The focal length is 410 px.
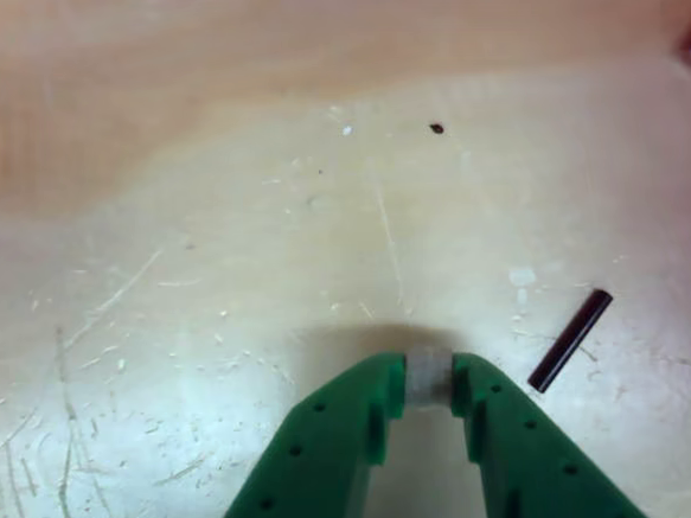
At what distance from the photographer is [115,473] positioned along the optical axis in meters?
0.147

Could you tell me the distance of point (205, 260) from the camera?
0.498 feet

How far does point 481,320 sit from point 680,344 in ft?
0.236

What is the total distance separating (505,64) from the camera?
15.5 centimetres

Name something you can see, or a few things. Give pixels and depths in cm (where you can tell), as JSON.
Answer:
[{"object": "small pale Lego", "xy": [427, 372]}, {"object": "black rod", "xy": [569, 340], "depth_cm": 14.6}]

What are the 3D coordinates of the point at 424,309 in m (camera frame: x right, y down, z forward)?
(0.029, 0.019, 0.149)

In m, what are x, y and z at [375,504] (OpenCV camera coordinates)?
(0.010, 0.084, 0.142)

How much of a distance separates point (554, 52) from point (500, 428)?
5.50 inches

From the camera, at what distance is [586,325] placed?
0.146 metres

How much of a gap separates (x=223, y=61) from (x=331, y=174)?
0.059 m

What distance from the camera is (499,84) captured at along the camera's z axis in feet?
0.506

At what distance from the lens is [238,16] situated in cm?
15.7

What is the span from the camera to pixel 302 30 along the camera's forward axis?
0.156 m

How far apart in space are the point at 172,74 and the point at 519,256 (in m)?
0.146

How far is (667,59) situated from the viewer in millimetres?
153
